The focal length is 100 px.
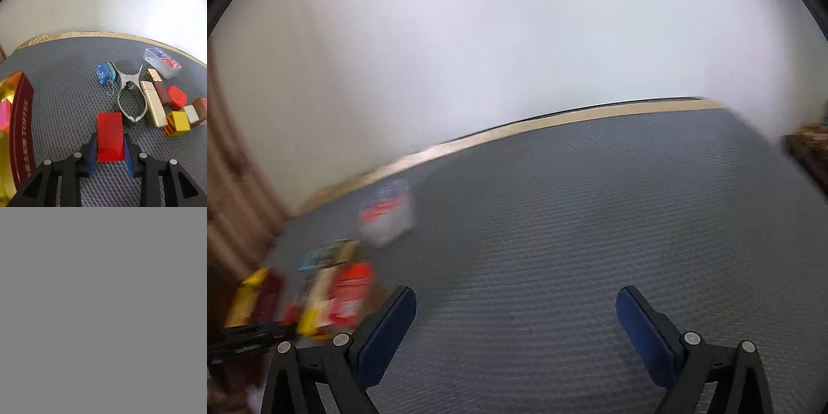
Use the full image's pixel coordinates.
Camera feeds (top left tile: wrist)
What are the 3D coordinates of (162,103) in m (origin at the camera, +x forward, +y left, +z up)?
(0.141, -0.092, 0.000)

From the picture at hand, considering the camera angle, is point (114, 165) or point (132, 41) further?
point (132, 41)

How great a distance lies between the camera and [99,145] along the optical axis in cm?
10.6

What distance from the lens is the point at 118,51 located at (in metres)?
0.24

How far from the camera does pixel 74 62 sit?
207mm

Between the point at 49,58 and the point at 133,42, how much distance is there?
26.2 cm

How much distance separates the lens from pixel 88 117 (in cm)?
14.0

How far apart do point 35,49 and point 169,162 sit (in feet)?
1.43

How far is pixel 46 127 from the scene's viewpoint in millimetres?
129

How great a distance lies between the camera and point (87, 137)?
125 millimetres

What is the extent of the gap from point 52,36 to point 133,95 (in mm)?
405

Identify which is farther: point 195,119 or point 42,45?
point 42,45

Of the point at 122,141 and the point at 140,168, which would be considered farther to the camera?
the point at 122,141

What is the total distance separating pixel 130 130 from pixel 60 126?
0.319 ft

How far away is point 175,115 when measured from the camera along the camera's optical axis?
11.5cm

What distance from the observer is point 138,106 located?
0.494 feet

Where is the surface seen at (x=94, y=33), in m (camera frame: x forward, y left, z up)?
(0.316, 0.039, 0.265)
